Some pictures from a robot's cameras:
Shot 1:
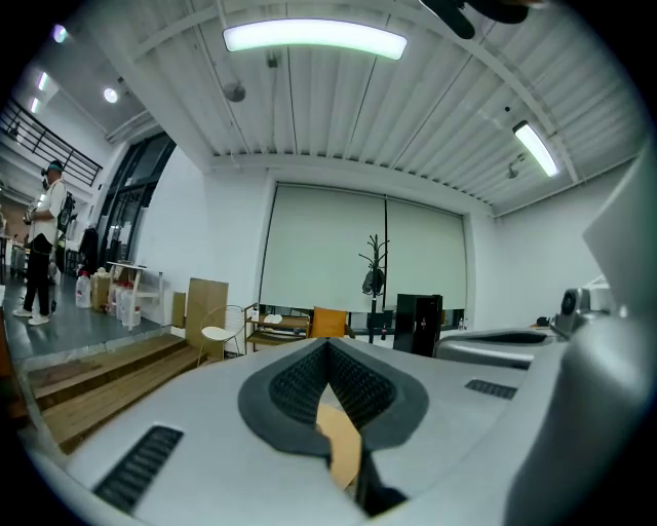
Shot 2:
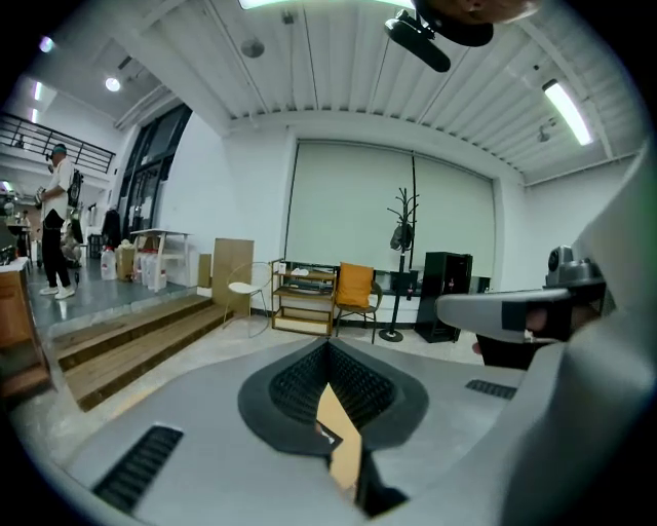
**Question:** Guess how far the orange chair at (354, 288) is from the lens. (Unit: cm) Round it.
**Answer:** About 169 centimeters from the camera.

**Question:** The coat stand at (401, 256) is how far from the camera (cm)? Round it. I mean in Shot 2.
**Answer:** It's about 165 centimeters away.

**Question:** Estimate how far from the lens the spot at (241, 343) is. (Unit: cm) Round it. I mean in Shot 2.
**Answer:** Roughly 128 centimeters.

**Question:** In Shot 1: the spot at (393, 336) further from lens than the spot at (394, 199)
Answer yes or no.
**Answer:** No.

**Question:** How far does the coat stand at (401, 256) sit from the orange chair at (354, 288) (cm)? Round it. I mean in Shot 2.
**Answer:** My estimate is 64 centimeters.

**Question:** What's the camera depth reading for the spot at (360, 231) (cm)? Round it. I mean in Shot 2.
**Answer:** Roughly 203 centimeters from the viewpoint.

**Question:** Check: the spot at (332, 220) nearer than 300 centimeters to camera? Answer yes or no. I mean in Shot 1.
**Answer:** Yes.

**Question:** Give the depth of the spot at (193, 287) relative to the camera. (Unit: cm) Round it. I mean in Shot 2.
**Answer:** Its depth is about 183 centimeters.

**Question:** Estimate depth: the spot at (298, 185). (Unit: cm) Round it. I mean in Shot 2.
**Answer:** Close to 202 centimeters.

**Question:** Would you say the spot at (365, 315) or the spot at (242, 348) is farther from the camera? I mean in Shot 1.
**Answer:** That would be the spot at (365, 315).

